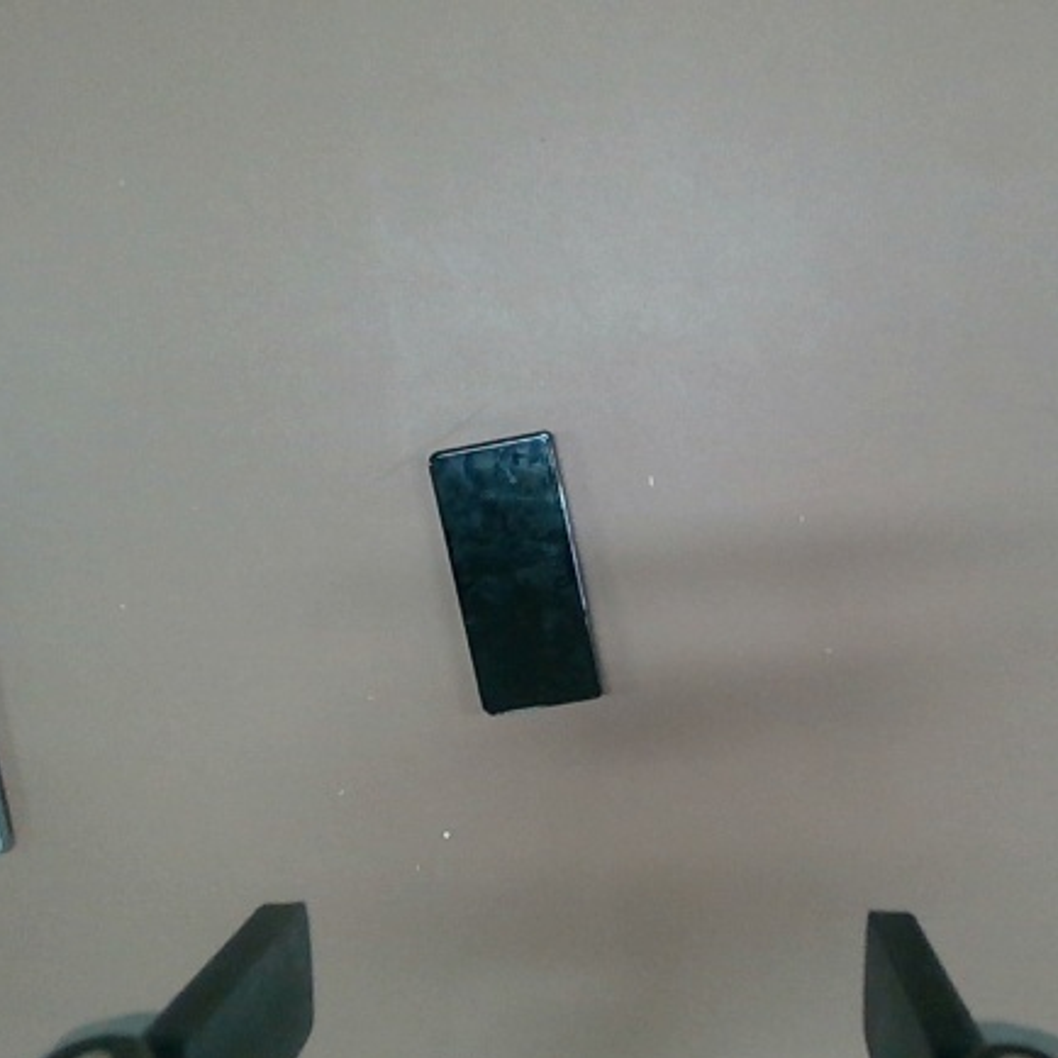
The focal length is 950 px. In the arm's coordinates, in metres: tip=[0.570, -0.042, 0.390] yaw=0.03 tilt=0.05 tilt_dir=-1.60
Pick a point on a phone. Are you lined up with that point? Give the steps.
Phone: at (498, 488)
Where the gripper would land: (636, 582)
Gap right in the image ≈ -0.076 m
Gap up in the image ≈ 0.056 m
Image right, in the arm's axes = (cos(yaw), sin(yaw)) = (cos(0.03), sin(0.03)) = (1.000, 0.030)
Image up, in the arm's axes = (-sin(yaw), cos(yaw)) = (-0.030, 1.000)
Move = gap right * image right + gap up * image up = -0.076 * (1.000, 0.030) + 0.056 * (-0.030, 1.000) = (-0.078, 0.054) m
Goal = tip + move = (0.570, -0.042) + (-0.078, 0.054) = (0.492, 0.012) m
Length of the move = sqrt((-0.078)^2 + 0.054^2) = 0.095 m
Lined up (within 0.02 m)? 0.095 >= 0.02, so no
